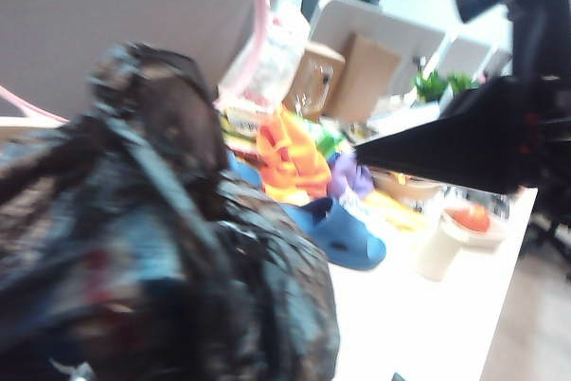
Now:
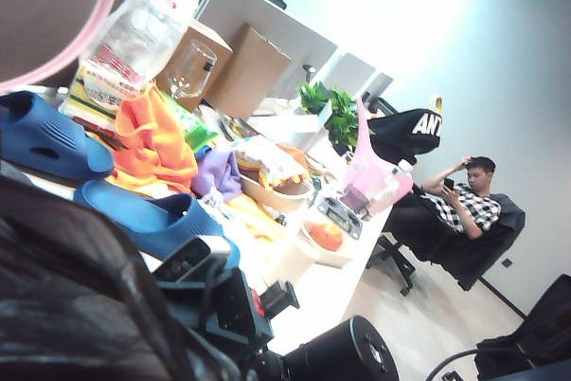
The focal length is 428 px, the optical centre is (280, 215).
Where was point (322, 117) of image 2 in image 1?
[442, 105]
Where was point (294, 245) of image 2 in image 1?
[438, 232]
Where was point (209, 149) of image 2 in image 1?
[338, 154]
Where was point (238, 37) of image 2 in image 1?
[347, 47]
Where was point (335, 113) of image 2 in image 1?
[456, 98]
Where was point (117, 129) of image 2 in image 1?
[259, 151]
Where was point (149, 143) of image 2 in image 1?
[286, 158]
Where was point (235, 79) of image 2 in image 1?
[349, 86]
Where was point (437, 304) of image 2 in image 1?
out of view
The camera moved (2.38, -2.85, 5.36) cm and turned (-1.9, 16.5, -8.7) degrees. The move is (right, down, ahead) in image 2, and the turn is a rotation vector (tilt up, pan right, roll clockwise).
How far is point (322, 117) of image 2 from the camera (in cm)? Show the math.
In image 1: (442, 105)
Lens distortion: small
With the camera's turn undone = (442, 105) rotated by (1.9, -16.5, 8.7) degrees = (327, 113)
Disparity in x = 327 - 322 = 5 px, too small to triangulate
Depth ~ 137.1 cm
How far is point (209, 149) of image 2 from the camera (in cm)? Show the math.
In image 1: (338, 154)
Lens distortion: small
With the camera's turn undone = (338, 154) rotated by (1.9, -16.5, 8.7) degrees = (224, 140)
Disparity in x = 224 - 209 = 15 px
Pixels from centre = 224 - 280 = -56 px
Depth = (focal length * move right - pixels from centre * move ahead) / disparity = (428 * 2.38 - (-56) * 5.36) / 15 = (1018.64 - (-300.16)) / 15 = 1318.8 / 15 = 87.9 cm
